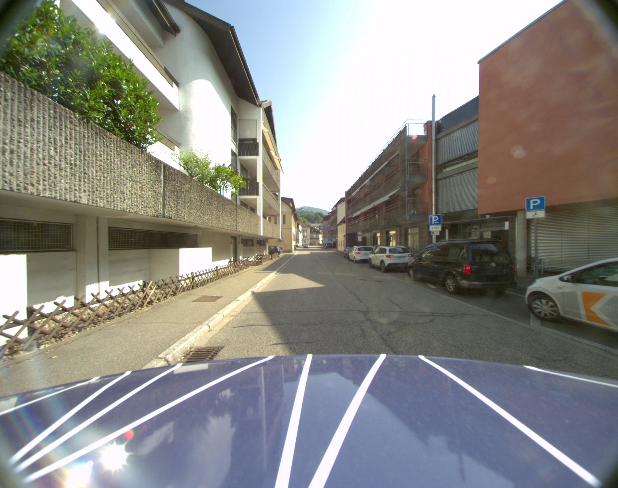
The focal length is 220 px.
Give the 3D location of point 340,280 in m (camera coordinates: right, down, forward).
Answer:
(1.41, 1.57, 10.03)

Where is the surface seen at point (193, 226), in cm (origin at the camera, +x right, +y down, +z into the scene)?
(-350, -59, 647)

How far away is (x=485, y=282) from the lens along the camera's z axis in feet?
21.5

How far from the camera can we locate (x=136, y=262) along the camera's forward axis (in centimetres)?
649

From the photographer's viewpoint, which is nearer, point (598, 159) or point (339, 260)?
point (598, 159)

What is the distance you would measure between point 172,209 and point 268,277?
6.19 m

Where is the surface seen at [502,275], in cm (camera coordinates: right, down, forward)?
(575, 87, 648)

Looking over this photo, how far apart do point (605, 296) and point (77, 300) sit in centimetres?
1007

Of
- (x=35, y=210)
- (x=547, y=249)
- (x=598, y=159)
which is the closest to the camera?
(x=35, y=210)

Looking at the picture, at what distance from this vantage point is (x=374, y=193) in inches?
905

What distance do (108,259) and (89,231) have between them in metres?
0.95

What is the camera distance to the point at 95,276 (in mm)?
5060

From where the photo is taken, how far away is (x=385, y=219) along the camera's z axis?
947 inches

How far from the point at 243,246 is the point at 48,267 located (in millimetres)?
12898

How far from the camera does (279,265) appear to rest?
17086mm

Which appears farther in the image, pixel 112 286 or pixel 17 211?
pixel 112 286

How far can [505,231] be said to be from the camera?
13.3 metres

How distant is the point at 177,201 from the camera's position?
5692 millimetres

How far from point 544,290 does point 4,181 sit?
8869 mm

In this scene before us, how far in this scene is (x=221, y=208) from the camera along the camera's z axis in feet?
28.1

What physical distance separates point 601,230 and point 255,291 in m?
14.1

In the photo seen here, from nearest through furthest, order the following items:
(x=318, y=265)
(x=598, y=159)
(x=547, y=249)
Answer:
1. (x=598, y=159)
2. (x=547, y=249)
3. (x=318, y=265)
